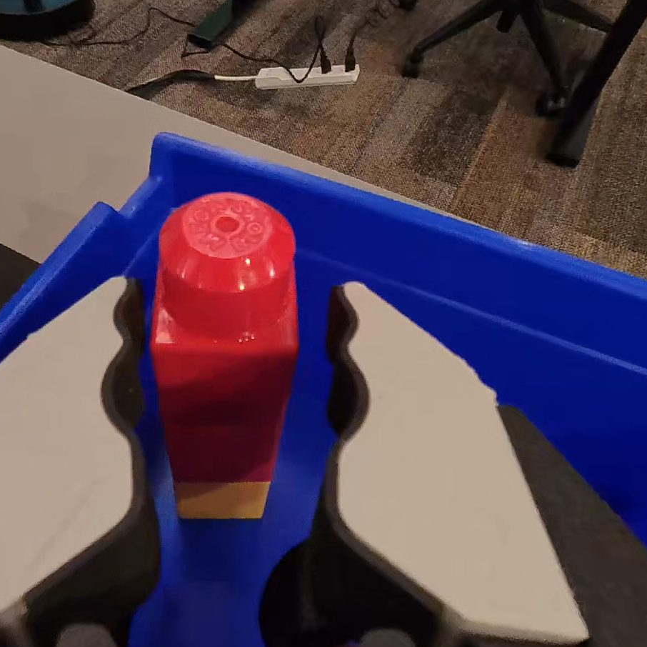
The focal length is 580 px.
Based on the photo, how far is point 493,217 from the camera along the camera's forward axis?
1431mm

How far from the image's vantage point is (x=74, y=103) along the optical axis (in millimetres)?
338

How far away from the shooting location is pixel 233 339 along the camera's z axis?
11.8cm

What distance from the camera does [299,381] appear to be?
23.8 cm

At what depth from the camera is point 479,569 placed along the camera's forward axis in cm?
7.0

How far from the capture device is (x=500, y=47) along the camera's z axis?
188.1 cm

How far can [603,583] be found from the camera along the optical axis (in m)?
0.071

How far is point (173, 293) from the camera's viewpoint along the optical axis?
11.2 cm

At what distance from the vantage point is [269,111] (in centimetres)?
155.1
